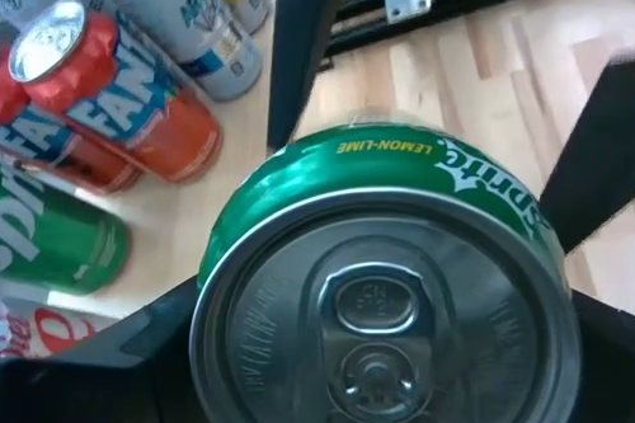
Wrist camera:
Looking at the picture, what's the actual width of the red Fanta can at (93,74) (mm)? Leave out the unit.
65
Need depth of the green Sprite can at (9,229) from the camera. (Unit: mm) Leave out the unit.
227
